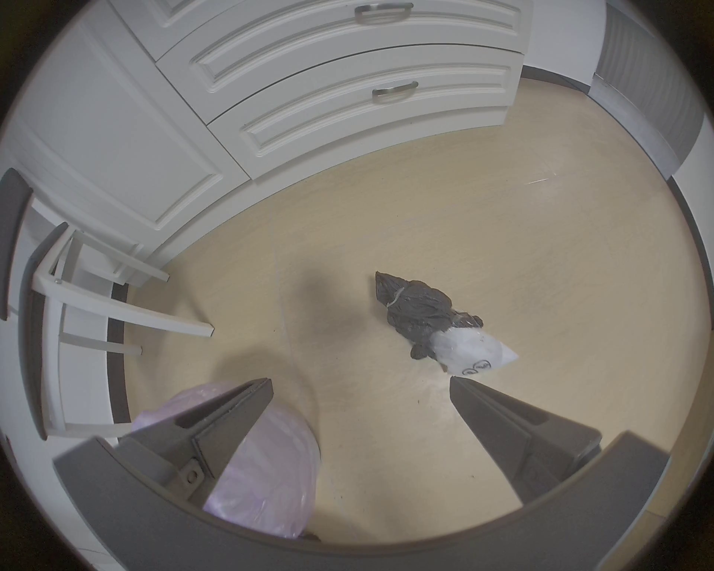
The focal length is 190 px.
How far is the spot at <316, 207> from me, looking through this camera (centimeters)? 45.4 cm
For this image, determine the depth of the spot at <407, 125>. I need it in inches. 16.1 in
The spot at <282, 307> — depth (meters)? 0.391 m
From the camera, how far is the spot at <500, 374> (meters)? 0.264 m
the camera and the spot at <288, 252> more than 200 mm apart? Yes
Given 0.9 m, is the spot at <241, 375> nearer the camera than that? Yes
